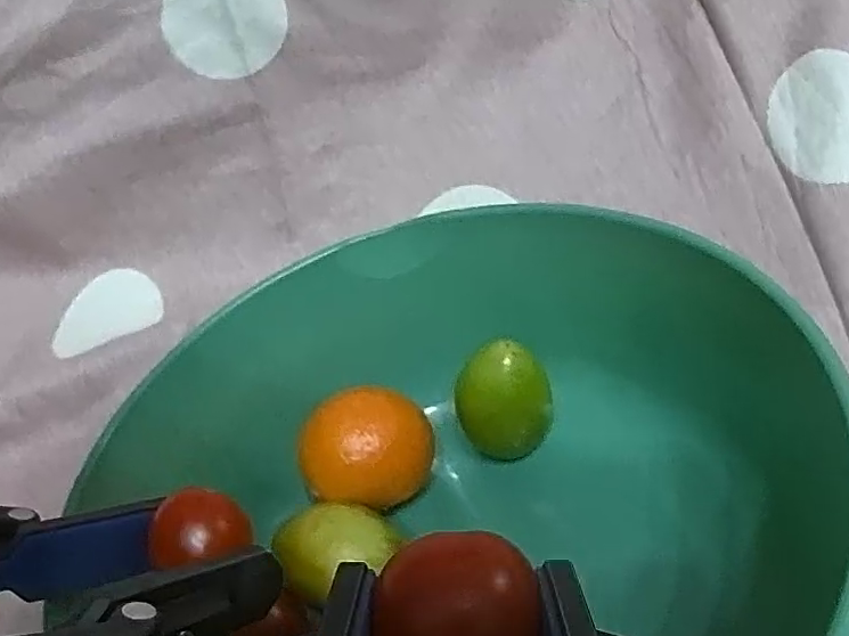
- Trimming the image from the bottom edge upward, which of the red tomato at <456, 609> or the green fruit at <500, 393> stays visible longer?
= the green fruit
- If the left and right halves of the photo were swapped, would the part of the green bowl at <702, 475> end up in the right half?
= no
